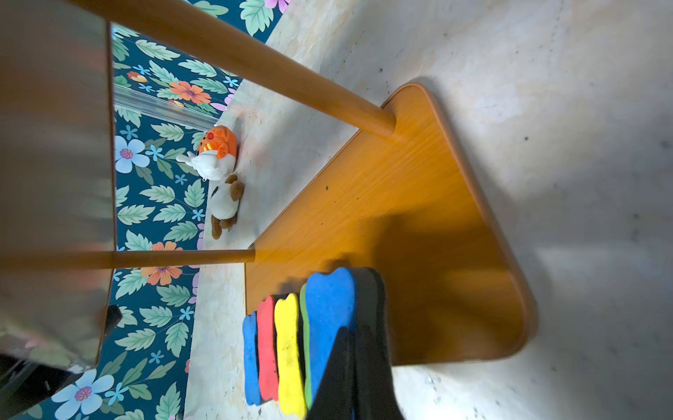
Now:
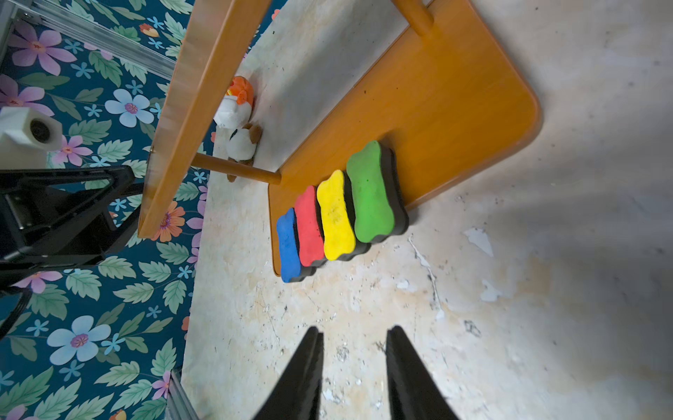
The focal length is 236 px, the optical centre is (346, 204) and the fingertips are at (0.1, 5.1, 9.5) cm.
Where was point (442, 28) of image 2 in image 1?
[405, 138]
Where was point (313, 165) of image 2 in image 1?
[282, 255]
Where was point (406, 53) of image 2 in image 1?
[367, 154]
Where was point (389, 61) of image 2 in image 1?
[351, 157]
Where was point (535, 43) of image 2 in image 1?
[524, 191]
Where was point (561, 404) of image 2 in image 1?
out of view
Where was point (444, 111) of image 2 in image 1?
[408, 257]
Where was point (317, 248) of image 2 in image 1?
[273, 386]
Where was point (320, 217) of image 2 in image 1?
[276, 347]
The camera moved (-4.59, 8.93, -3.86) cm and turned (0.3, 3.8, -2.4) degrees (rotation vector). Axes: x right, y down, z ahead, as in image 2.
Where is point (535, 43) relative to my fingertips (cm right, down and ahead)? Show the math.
Match in image 1: (524, 191)
Lens distortion: small
With the camera's turn undone = (524, 191) rotated by (-0.3, -3.8, 2.4) degrees = (501, 200)
Disparity in y = 200 - 43 = 157 px
Pixels from centre = 200 - 204 = -4 px
Depth = (focal length * move down - pixels from centre * move ahead) / disparity = (236 * 8.93 - (-4) * (-3.86)) / 157 = (2107.48 - 15.44) / 157 = 2092.04 / 157 = 13.3 cm
Right of the camera ~ 10.6 cm
Down from the camera ~ -8.5 cm
Offset = (right, down, depth) - fingertips = (10.6, -8.5, 13.3) - (0.1, 5.1, 9.5) = (10.5, -13.6, 3.8) cm
Between the fingers? no
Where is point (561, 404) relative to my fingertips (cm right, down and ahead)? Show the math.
Match in image 1: out of view, so can't triangulate
Estimated depth ~ 11.1 cm
Right of the camera ~ 10.1 cm
Down from the camera ~ 8.9 cm
Offset = (right, down, depth) - fingertips = (10.1, 8.9, 11.1) - (0.1, 5.1, 9.5) = (10.0, 3.8, 1.6) cm
Between the fingers? no
